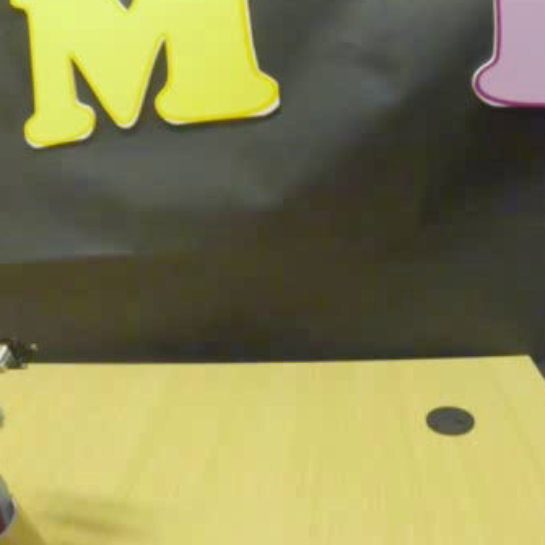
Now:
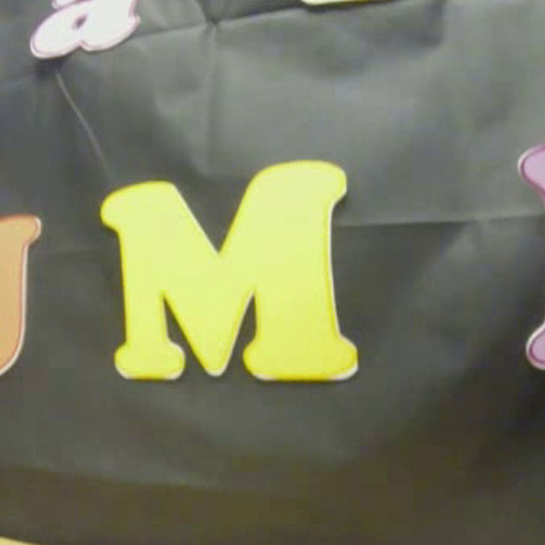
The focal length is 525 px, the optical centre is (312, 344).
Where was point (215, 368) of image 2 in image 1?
[126, 120]
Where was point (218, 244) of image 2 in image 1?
[128, 1]
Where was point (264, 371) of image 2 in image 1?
[178, 116]
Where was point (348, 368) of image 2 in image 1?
[270, 104]
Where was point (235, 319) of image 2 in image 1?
[145, 68]
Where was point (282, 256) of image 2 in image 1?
[194, 0]
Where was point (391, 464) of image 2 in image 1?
[321, 218]
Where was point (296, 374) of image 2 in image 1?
[213, 115]
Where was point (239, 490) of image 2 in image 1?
[157, 260]
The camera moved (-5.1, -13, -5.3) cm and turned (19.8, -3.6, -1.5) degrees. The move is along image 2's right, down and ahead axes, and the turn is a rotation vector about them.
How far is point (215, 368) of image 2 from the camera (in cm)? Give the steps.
In image 1: (126, 120)
Lens distortion: too large to triangulate
Depth ≈ 68.2 cm
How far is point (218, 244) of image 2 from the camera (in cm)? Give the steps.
In image 1: (128, 1)
Lens distortion: too large to triangulate
Depth ≈ 67.3 cm
